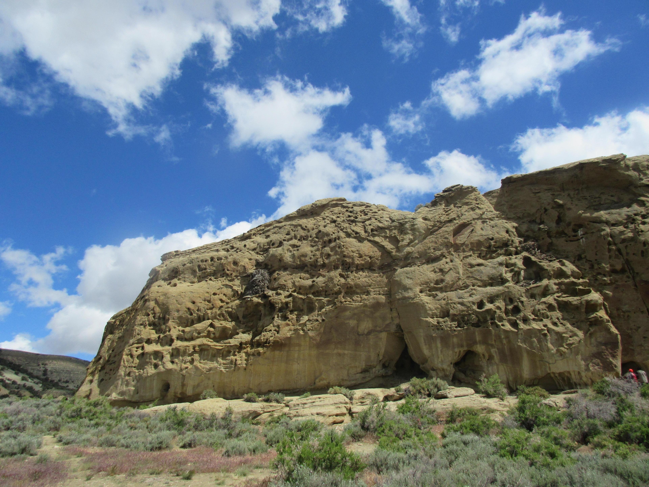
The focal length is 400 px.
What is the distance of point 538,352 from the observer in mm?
13828

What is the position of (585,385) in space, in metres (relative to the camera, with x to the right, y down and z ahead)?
(8.68, 4.72, 13.21)

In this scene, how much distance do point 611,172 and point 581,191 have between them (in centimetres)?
124

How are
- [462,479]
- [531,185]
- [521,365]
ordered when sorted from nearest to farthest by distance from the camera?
1. [462,479]
2. [521,365]
3. [531,185]

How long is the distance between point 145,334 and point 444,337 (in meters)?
13.9

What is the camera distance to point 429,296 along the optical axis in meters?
16.6

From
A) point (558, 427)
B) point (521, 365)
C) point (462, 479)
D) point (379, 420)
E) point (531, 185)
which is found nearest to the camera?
point (462, 479)

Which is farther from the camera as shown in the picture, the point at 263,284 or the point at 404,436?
the point at 263,284

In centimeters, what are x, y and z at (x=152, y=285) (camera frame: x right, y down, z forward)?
(-955, 231, 2202)

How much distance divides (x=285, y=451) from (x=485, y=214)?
1432cm

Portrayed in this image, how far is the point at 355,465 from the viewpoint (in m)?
7.02

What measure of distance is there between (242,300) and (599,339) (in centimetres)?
1495

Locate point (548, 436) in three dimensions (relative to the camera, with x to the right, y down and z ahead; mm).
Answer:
(4800, 4126, 8516)

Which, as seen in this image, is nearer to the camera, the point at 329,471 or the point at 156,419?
the point at 329,471

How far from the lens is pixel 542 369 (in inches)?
540

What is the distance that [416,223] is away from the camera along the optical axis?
19484mm

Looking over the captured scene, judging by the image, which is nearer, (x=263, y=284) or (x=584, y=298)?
(x=584, y=298)

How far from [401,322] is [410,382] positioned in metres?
2.65

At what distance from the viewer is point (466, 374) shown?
15211 mm

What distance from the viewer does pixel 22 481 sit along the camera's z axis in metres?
6.78

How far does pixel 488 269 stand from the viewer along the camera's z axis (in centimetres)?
1623

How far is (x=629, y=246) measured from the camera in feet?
48.4

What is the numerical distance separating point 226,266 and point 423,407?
13.0m
